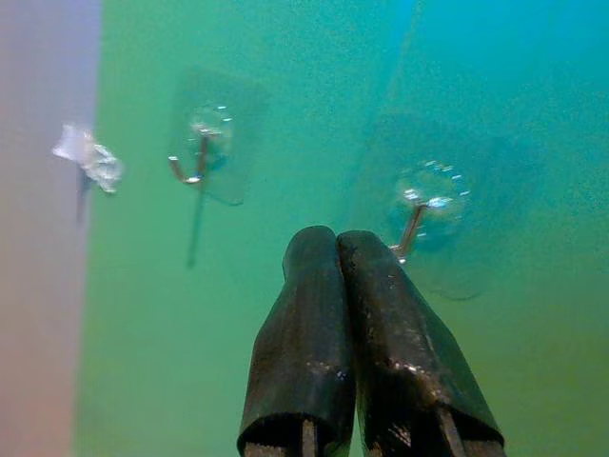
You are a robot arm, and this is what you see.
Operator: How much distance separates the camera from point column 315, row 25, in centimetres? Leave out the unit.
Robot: 15.6
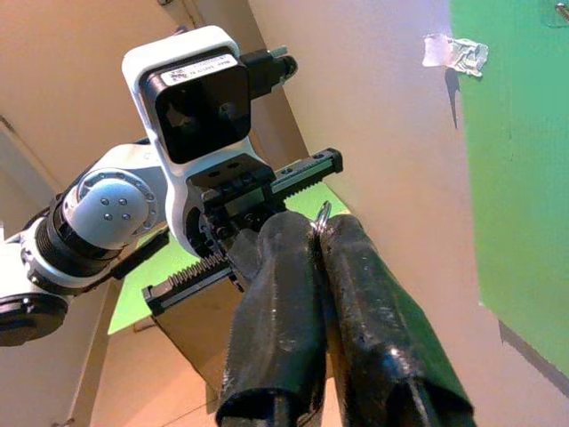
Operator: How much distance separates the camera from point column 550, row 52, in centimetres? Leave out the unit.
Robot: 20.1
